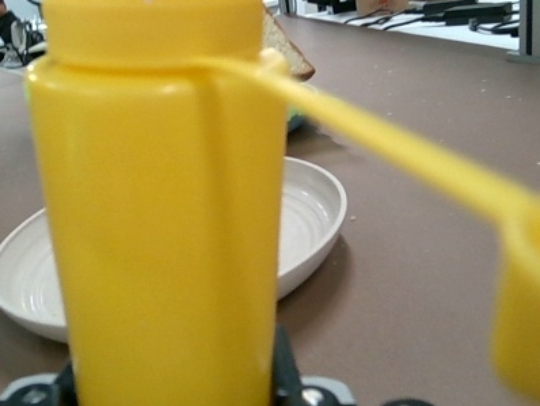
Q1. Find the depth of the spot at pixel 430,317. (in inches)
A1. 8.9

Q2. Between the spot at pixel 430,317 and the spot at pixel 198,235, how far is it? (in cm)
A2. 16.8

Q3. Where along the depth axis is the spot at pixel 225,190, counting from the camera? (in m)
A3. 0.082

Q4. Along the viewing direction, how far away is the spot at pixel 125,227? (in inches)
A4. 3.2

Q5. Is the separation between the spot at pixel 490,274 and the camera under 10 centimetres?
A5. No

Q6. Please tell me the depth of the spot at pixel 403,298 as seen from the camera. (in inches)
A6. 9.5

